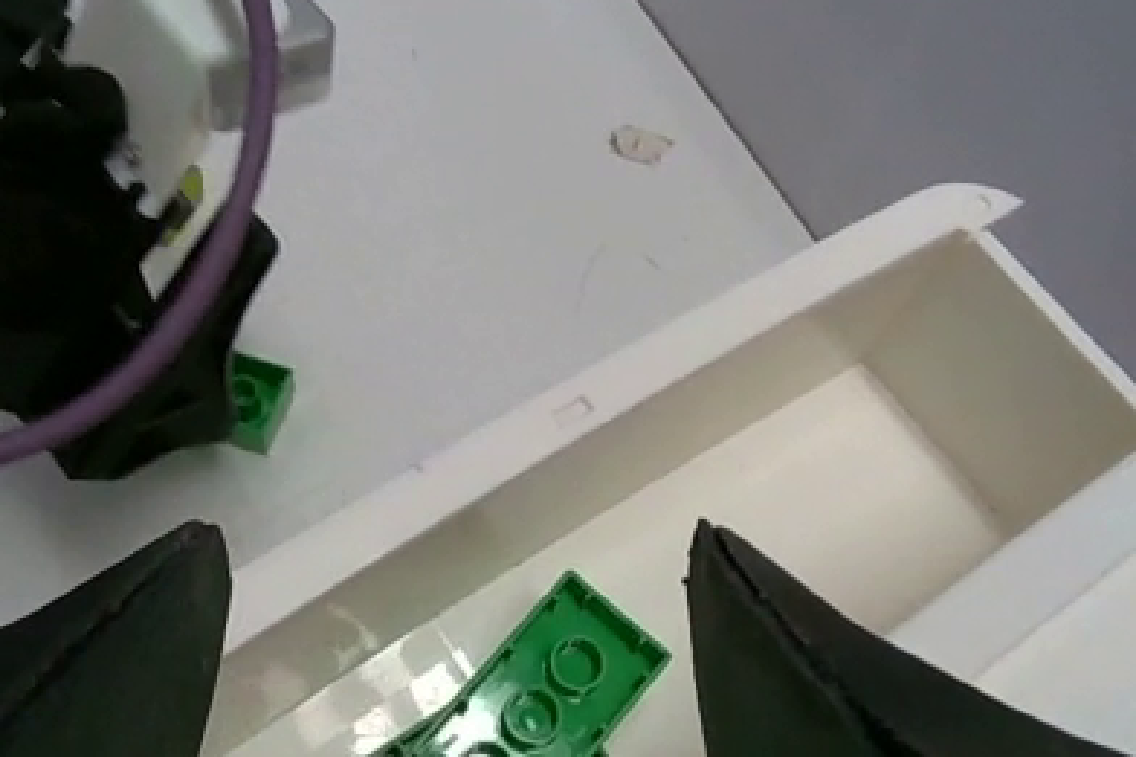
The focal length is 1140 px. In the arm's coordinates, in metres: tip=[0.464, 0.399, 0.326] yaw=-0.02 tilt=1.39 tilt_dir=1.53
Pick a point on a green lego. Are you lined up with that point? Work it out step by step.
Green lego: at (508, 749)
Spot straight below the gripper: (402, 749)
Gap right in the picture ≈ 0.024 m
Gap up in the picture ≈ 0.001 m
Picture right, in the arm's axes = (cos(yaw), sin(yaw)) = (cos(-0.02), sin(-0.02)) = (1.000, -0.020)
Picture up, in the arm's axes = (-sin(yaw), cos(yaw)) = (0.020, 1.000)
Move = gap right × picture right + gap up × picture up = 0.024 × (1.000, -0.020) + 0.001 × (0.020, 1.000) = (0.024, 0.001) m
Goal = tip + move = (0.464, 0.399) + (0.024, 0.001) = (0.488, 0.400) m
Length of the move = √(0.024² + 0.001²) = 0.024 m
Lined up (within 0.02 m)? 0.024 ≥ 0.02, so no
